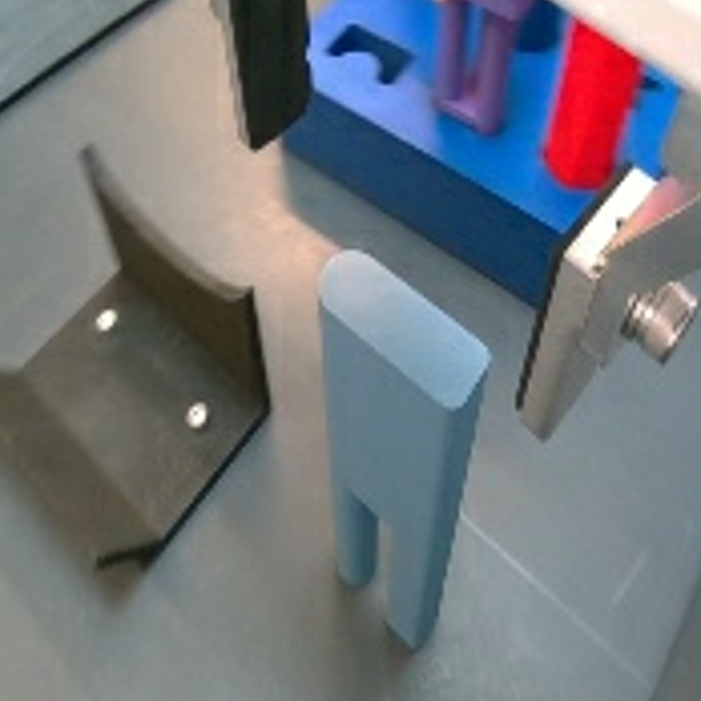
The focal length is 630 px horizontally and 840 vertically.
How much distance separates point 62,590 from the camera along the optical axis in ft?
0.979

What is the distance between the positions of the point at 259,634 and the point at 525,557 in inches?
5.07

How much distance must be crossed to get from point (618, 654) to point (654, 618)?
0.024 meters

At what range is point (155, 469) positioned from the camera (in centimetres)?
31.8

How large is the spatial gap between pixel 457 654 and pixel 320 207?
22.7 cm

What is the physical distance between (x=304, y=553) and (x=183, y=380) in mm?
100

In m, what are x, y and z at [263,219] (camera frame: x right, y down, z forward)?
(-0.055, -0.063, 0.406)

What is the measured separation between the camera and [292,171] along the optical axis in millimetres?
427

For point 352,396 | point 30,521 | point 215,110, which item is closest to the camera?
point 352,396

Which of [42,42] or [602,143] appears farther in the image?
[42,42]

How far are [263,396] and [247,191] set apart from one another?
134 millimetres

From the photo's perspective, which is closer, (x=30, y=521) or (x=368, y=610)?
(x=368, y=610)

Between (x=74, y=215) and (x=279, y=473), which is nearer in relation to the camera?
(x=279, y=473)

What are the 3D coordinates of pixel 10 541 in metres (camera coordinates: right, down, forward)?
(-0.167, 0.071, 0.310)

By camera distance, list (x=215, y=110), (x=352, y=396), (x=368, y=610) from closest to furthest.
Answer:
1. (x=352, y=396)
2. (x=368, y=610)
3. (x=215, y=110)

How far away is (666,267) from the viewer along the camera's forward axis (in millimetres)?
99

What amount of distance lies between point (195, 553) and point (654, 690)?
21.6 cm

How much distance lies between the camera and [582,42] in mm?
300

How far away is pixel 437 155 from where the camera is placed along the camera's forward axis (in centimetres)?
35.7

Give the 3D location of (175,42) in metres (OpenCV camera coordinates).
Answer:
(-0.137, -0.181, 0.496)

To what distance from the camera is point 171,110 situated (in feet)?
1.503

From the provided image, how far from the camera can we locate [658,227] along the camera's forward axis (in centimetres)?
9.7

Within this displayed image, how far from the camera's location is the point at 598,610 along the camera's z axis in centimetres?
28.8
